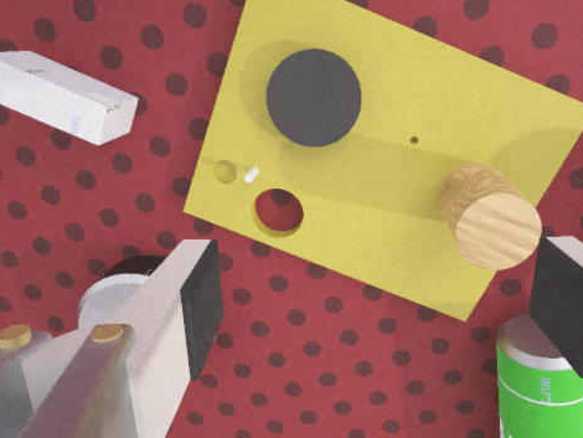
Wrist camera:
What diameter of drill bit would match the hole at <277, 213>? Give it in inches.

1.2

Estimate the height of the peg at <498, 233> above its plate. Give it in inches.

2.1

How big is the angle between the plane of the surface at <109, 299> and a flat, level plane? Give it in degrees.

0

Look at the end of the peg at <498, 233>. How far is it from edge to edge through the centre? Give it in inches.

1.5

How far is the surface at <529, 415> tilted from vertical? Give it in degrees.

53

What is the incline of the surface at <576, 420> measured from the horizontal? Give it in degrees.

20

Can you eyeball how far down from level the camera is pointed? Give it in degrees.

67

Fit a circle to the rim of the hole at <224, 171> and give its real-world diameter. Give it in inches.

0.6

